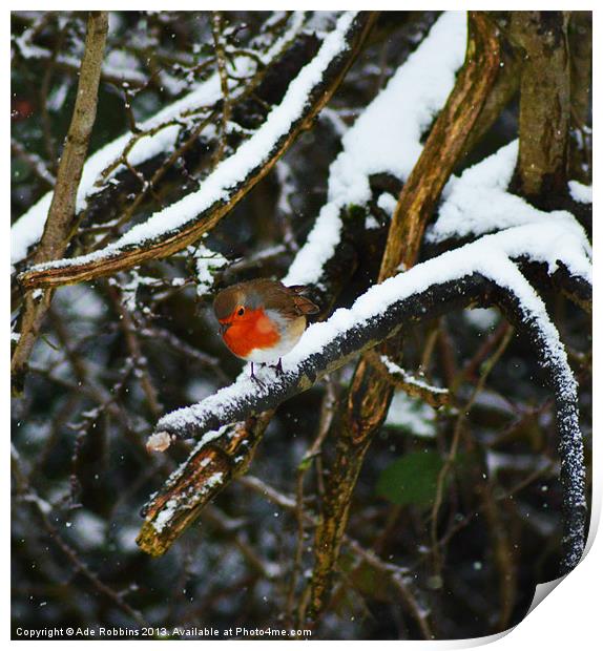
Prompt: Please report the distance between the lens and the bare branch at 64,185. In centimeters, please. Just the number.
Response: 141.4

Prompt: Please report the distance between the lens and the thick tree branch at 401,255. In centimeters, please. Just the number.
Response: 147.0

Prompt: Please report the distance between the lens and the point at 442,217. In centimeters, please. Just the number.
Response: 150.5

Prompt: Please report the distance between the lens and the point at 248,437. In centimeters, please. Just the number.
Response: 137.8

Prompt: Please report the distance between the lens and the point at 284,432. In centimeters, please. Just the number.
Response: 171.7

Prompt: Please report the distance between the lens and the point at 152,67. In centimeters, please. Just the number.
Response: 150.7

